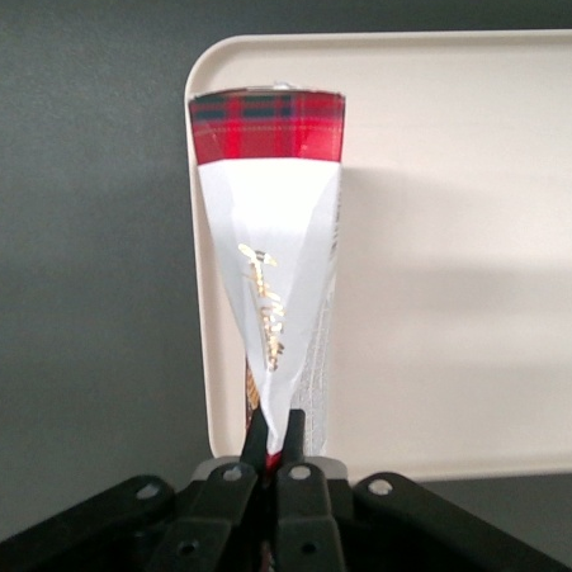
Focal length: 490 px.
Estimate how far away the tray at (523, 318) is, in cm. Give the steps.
Actual span ~ 26.7 cm
Opposite edges: (449, 33), (457, 476)
Apparent span = sqrt((457 - 449)**2 + (476 - 33)**2) = 443 px
Depth = focal length * actual span / apparent span = 490 * 26.7 / 443 = 29.5 cm
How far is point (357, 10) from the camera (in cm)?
27.1
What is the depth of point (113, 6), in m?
0.266
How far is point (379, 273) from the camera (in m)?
0.293
